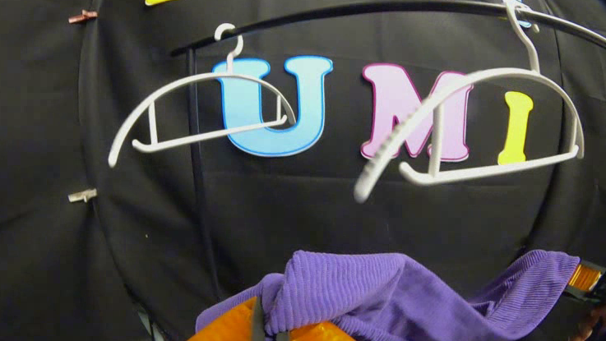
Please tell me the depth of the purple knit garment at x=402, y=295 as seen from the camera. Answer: 15.4 cm
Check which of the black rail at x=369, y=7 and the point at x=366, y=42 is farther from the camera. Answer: the point at x=366, y=42
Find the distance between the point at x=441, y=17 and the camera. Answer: 56.1 cm
